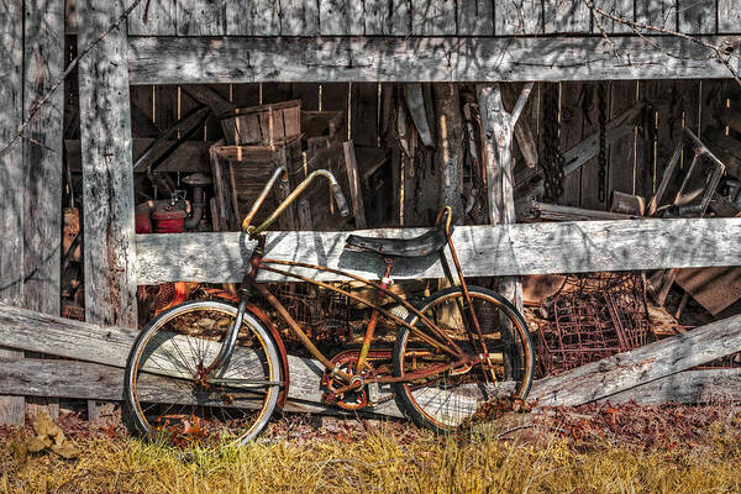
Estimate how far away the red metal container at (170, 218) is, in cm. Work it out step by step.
Edges: (151, 218), (185, 218)
Physical span: about 29.3 cm
Span in the image = 185 - 151 = 34 px
Focal length: about 780 px
Distance = focal length * physical span / span in the image = 780 * 29.3 / 34 = 672.2 cm
